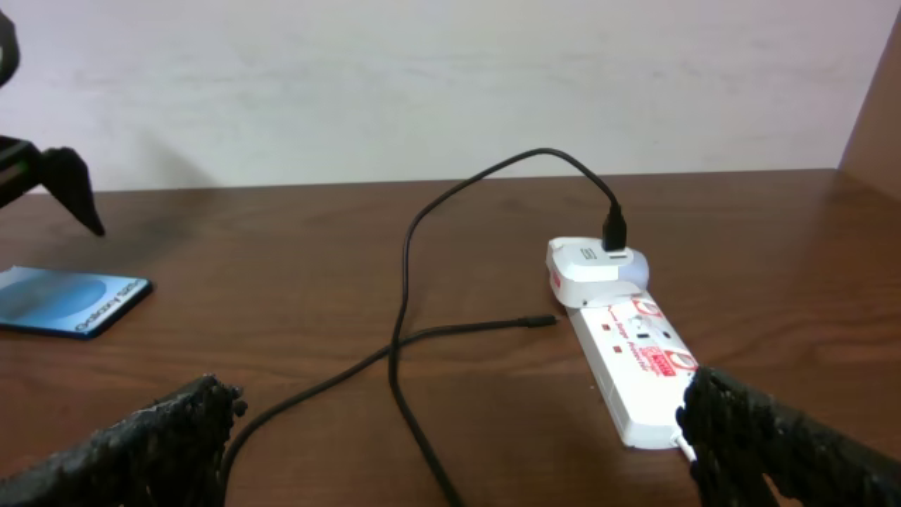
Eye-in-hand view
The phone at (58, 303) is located 442 mm from the end effector's fingertips.
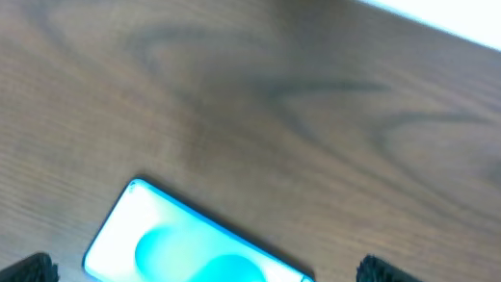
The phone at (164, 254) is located 133 mm from the end effector's fingertips.
